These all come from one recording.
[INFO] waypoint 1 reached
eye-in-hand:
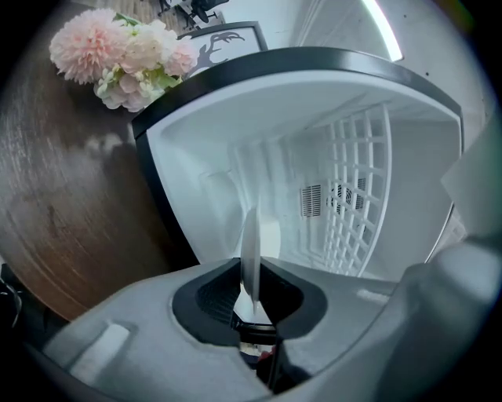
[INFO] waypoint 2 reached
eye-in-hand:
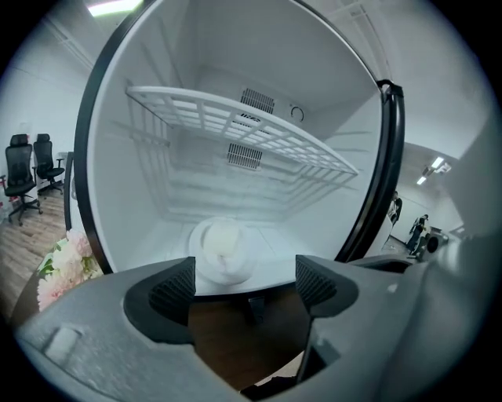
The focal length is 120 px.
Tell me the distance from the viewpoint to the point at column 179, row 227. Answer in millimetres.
230 mm.

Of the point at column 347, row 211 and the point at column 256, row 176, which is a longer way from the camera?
That's the point at column 256, row 176.

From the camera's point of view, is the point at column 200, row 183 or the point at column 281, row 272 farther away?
That would be the point at column 200, row 183.

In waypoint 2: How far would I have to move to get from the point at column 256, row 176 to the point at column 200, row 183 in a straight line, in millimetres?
Roughly 147 mm.

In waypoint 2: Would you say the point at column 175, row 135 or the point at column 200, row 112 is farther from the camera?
That's the point at column 175, row 135.

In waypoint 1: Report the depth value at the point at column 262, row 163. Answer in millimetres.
I'd estimate 272 mm.

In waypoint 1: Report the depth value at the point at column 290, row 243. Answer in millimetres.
I'd say 351 mm.

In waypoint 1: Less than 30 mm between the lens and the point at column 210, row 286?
Nope.

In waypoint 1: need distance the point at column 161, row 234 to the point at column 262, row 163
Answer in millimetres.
I'd say 241 mm.

